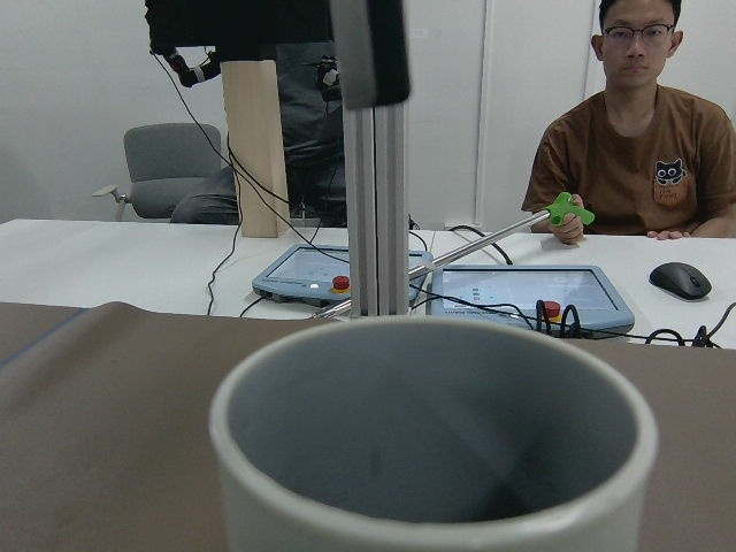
between the surface at <339, 388> and the surface at <597, 309> which is further from camera
Return JSON. Answer: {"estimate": "surface at <597, 309>"}
Is the surface at <353, 369> further away from the camera than the surface at <178, 405>? Return JSON. Answer: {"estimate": false}
How far is the surface at <446, 289> from where the picture was taken, in millimetres? Roughly is fine. Return JSON. Answer: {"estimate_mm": 901}
how far between the surface at <565, 20> and the surface at <353, 369>
Give it in millimetres. Roughly is fine. Return JSON. Answer: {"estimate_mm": 2385}
Between the surface at <597, 309> and the surface at <535, 495>, what's the distance, in millimetres? Roughly is fine. Return JSON. Answer: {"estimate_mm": 735}
